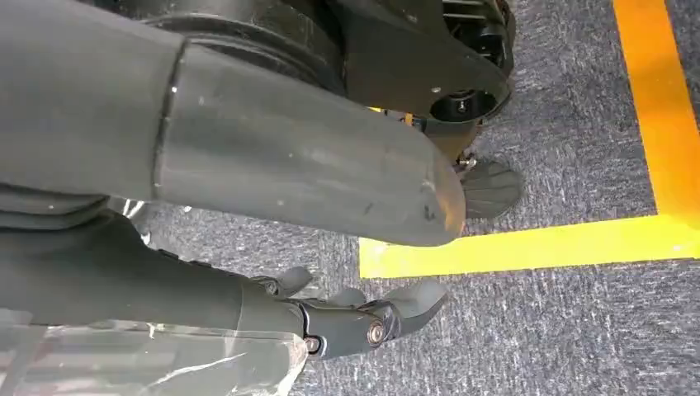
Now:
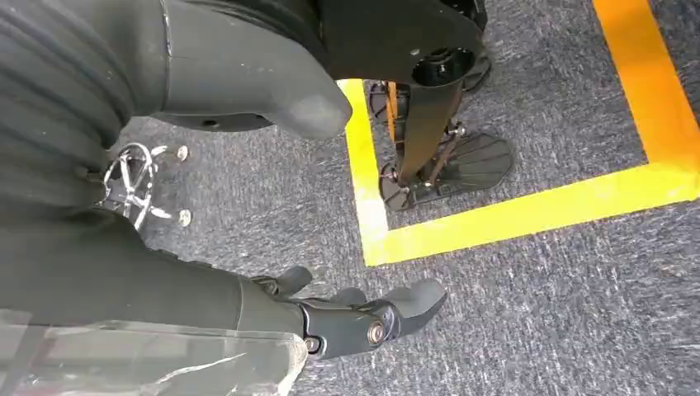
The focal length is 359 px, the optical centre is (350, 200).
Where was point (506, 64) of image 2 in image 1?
[526, 94]
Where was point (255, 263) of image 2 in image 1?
[251, 259]
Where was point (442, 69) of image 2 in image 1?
[461, 106]
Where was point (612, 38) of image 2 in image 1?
[636, 82]
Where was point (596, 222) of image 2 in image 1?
[596, 266]
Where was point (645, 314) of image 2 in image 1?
[634, 366]
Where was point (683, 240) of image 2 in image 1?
[682, 297]
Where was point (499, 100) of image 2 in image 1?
[515, 129]
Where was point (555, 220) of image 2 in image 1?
[555, 259]
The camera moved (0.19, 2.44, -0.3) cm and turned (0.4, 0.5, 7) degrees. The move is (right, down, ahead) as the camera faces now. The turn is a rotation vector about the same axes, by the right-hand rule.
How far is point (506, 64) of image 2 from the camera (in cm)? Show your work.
Match in image 1: (526, 94)
Lens distortion: small
Without the rotation = (526, 94) rotated by (-0.4, -0.5, -7) degrees = (508, 77)
Shift in y = 77 - 64 = 13 px
Pixels from centre = 77 - 200 = -123 px
Depth = (focal length * move down - pixels from centre * move ahead) / shift = (359 * 2.44 - (-123) * (-0.3)) / 13 = (875.96 - 36.9) / 13 = 839.06 / 13 = 64.5 cm
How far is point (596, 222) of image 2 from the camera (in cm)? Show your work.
Match in image 1: (596, 266)
Lens distortion: small
Without the rotation = (596, 266) rotated by (-0.4, -0.5, -7) degrees = (598, 238)
Shift in y = 238 - 222 = 16 px
Pixels from centre = 238 - 200 = 38 px
Depth = (focal length * move down - pixels from centre * move ahead) / shift = (359 * 2.44 - 38 * (-0.3)) / 16 = (875.96 - (-11.4)) / 16 = 887.36 / 16 = 55.5 cm
